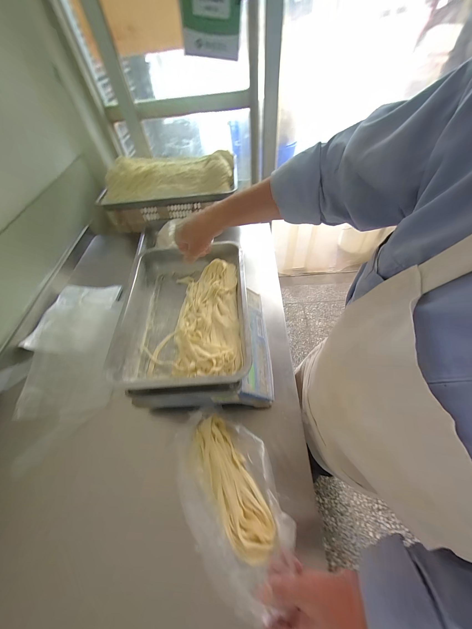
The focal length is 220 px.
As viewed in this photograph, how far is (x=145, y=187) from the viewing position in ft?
2.848

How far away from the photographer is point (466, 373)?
5.64 inches

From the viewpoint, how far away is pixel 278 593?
0.834ft

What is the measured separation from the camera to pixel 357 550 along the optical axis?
34.54 inches

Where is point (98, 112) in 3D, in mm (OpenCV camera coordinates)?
(-637, -935, 1013)

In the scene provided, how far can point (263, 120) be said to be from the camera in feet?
3.418

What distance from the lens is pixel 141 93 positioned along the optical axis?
0.981 meters

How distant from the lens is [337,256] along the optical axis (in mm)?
1780

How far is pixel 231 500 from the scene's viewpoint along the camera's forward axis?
0.425m

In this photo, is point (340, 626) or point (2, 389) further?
point (2, 389)

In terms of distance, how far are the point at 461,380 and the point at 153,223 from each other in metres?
0.998

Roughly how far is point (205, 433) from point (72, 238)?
97.9 centimetres

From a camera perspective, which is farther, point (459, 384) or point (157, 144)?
point (157, 144)

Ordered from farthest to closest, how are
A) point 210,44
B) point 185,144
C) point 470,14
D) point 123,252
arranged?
point 185,144, point 470,14, point 123,252, point 210,44

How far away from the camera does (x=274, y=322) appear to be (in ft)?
2.181

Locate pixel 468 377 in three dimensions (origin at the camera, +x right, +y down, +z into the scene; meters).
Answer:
(0.151, 0.041, 0.142)

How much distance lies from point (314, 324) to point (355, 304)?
1.322 metres

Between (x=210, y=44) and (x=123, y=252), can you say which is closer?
(x=210, y=44)

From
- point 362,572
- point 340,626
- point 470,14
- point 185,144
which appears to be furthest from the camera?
point 185,144

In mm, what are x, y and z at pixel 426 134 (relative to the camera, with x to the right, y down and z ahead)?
(169, -159, 193)

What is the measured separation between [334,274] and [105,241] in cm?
161.3

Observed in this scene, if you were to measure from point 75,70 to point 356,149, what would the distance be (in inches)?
52.16

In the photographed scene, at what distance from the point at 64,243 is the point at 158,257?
62.1 centimetres
